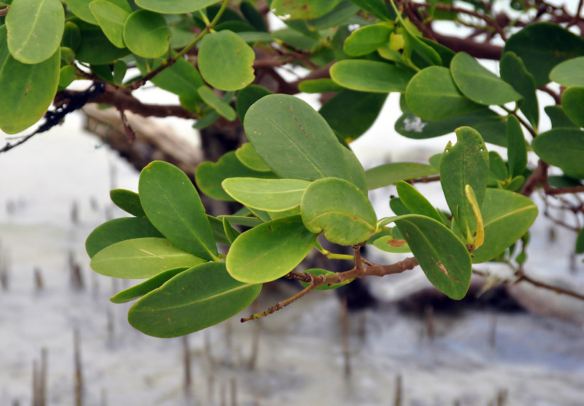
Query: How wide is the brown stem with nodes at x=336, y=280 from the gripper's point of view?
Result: Looks like 6 millimeters.
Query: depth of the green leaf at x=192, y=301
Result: Its depth is about 458 millimeters.
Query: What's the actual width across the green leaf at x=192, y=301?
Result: Maybe 34 millimeters.
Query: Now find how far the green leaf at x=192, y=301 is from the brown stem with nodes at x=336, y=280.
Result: Around 84 millimeters, point to point.
